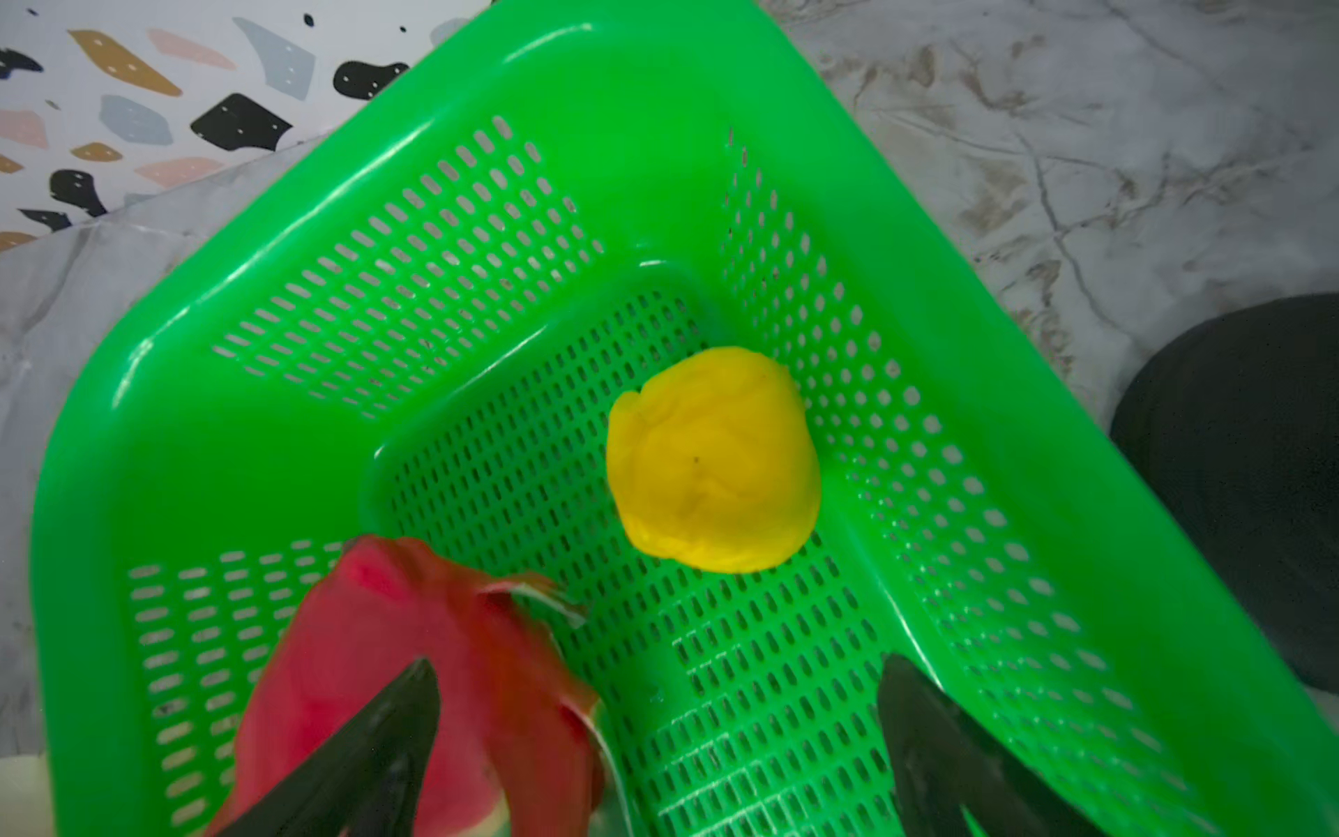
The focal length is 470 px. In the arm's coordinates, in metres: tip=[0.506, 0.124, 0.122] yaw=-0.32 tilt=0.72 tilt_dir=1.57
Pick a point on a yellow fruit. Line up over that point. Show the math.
Yellow fruit: pixel (713, 459)
Spot straight below the gripper: (719, 602)
Error right in the picture ~ 0.008 m
Error up in the picture ~ 0.046 m
Picture right, in the arm's axes = (cos(yaw), sin(yaw)) = (cos(-0.32), sin(-0.32)) = (0.949, -0.315)
Picture up, in the arm's axes = (-sin(yaw), cos(yaw)) = (0.315, 0.949)
Move = error right * picture right + error up * picture up = 0.008 * (0.949, -0.315) + 0.046 * (0.315, 0.949) = (0.022, 0.041) m
Goal = tip + move = (0.506, 0.124) + (0.022, 0.041) = (0.528, 0.165) m
Length of the move = sqrt(0.022**2 + 0.041**2) = 0.047 m
Lined up before moving (within 0.02 m)? 0.047 >= 0.02, so no
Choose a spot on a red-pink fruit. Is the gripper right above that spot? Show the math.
Red-pink fruit: pixel (377, 614)
Spot straight below the gripper: (719, 602)
Error right in the picture ~ -0.081 m
Error up in the picture ~ 0.007 m, after correcting for the viewing angle (in raw pixels, the point is below the landing spot)
Picture right, in the arm's axes = (cos(yaw), sin(yaw)) = (cos(-0.32), sin(-0.32)) = (0.949, -0.315)
Picture up, in the arm's axes = (-sin(yaw), cos(yaw)) = (0.315, 0.949)
Move = error right * picture right + error up * picture up = -0.081 * (0.949, -0.315) + 0.007 * (0.315, 0.949) = (-0.075, 0.032) m
Goal = tip + move = (0.506, 0.124) + (-0.075, 0.032) = (0.431, 0.156) m
Length of the move = sqrt((-0.075)**2 + 0.032**2) = 0.082 m
Lined up (within 0.02 m)? 0.082 >= 0.02, so no
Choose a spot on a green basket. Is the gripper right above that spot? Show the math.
Green basket: pixel (218, 404)
Spot straight below the gripper: (719, 602)
Error right in the picture ~ -0.176 m
Error up in the picture ~ 0.071 m
Picture right, in the arm's axes = (cos(yaw), sin(yaw)) = (cos(-0.32), sin(-0.32)) = (0.949, -0.315)
Picture up, in the arm's axes = (-sin(yaw), cos(yaw)) = (0.315, 0.949)
Move = error right * picture right + error up * picture up = -0.176 * (0.949, -0.315) + 0.071 * (0.315, 0.949) = (-0.145, 0.123) m
Goal = tip + move = (0.506, 0.124) + (-0.145, 0.123) = (0.361, 0.247) m
Length of the move = sqrt((-0.145)**2 + 0.123**2) = 0.190 m
Lined up (within 0.02 m)? 0.190 >= 0.02, so no
